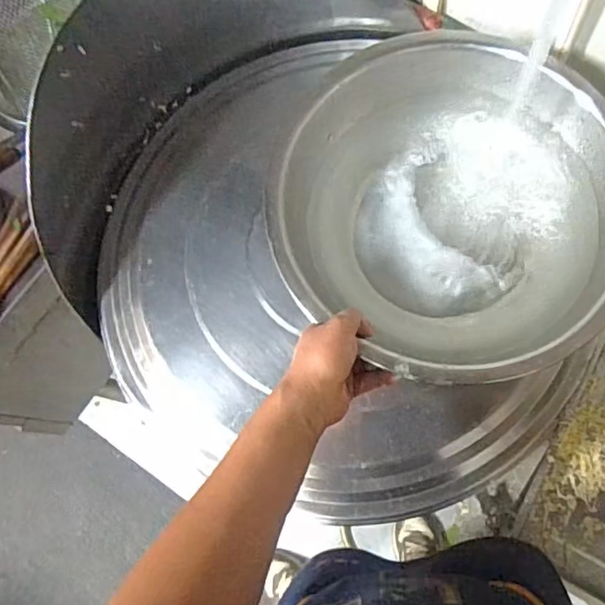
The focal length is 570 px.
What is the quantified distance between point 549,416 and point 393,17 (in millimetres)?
559

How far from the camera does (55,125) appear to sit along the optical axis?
0.674 meters

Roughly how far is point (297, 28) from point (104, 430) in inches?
48.42

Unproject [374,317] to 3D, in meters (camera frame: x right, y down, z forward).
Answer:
(0.083, 0.017, 0.623)

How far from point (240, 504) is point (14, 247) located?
2.074 feet

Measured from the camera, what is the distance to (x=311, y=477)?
0.650m

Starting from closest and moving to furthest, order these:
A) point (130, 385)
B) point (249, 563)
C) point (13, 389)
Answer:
point (249, 563), point (130, 385), point (13, 389)

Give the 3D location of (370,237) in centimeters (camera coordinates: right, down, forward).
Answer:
(8.5, -7.7, 67.6)

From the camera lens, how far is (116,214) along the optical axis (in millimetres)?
796

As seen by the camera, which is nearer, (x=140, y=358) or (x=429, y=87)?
(x=429, y=87)

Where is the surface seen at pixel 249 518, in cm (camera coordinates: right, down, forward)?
(-3.5, 15.2, 40.6)

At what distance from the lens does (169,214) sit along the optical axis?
751 mm

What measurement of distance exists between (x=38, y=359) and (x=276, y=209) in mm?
563

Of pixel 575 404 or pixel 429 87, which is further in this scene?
pixel 575 404

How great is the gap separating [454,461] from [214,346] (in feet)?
1.020

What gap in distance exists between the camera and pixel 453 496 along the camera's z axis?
2.045 feet

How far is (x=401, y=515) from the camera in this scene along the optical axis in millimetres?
626

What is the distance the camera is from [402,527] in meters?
1.396

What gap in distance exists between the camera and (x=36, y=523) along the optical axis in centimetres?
161.4

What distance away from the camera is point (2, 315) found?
84.1 centimetres

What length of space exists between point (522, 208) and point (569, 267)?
86 mm

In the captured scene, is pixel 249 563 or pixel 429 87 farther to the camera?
pixel 429 87

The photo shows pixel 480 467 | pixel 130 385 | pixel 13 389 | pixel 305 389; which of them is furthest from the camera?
pixel 13 389
